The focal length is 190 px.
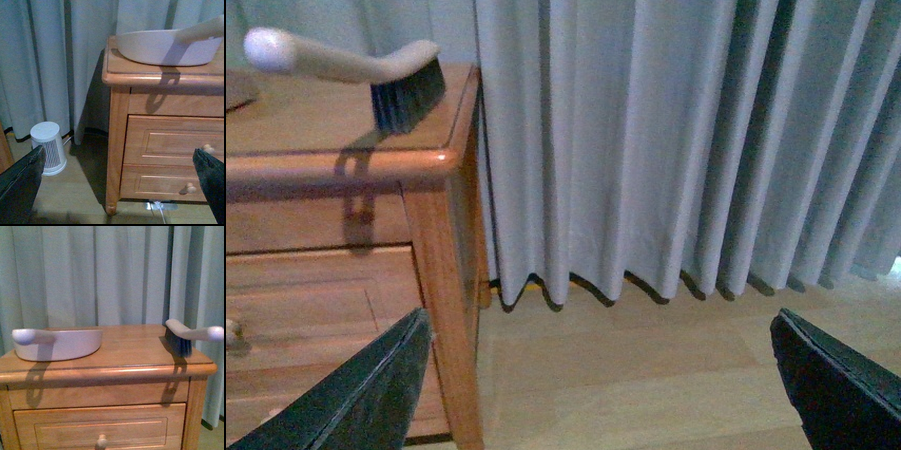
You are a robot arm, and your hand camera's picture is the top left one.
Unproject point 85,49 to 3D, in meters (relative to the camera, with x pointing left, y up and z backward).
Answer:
(0.095, 0.229, -0.678)

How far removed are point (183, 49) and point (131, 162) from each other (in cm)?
27.8

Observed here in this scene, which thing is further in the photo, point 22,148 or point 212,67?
point 22,148

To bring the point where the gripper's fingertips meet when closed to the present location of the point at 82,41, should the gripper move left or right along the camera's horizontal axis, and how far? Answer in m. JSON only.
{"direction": "left", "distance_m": 0.108}

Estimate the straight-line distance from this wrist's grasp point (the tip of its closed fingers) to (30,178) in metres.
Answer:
0.05

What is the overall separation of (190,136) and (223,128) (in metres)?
0.07

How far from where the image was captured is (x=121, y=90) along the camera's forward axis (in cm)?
35.0

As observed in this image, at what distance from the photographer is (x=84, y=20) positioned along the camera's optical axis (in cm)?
62.2

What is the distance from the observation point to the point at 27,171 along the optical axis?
0.256ft

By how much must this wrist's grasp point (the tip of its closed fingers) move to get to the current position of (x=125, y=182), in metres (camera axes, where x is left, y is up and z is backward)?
(-0.032, -0.169, -0.404)

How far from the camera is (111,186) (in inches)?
19.94

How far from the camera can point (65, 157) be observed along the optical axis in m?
0.80

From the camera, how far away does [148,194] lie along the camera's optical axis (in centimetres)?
54.0

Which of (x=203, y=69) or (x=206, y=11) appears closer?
(x=203, y=69)

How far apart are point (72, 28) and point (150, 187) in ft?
1.86

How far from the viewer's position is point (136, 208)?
635 mm

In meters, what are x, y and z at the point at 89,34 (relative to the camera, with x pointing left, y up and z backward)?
(0.080, 0.279, -0.672)

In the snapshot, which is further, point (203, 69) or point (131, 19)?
point (131, 19)

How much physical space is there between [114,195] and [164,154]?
0.20m

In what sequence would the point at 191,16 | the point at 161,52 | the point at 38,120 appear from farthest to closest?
the point at 38,120
the point at 191,16
the point at 161,52

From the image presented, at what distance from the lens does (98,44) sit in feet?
2.26

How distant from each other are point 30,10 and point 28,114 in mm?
419

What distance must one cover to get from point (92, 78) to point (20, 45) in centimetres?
29.7

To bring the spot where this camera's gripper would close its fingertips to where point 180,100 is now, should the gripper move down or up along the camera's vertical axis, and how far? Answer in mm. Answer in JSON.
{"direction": "up", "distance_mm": 46}

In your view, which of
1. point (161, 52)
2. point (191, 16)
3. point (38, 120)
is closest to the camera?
point (161, 52)

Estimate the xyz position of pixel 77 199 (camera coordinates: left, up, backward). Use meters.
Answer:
(0.124, -0.314, -0.658)

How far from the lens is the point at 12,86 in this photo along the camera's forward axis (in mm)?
720
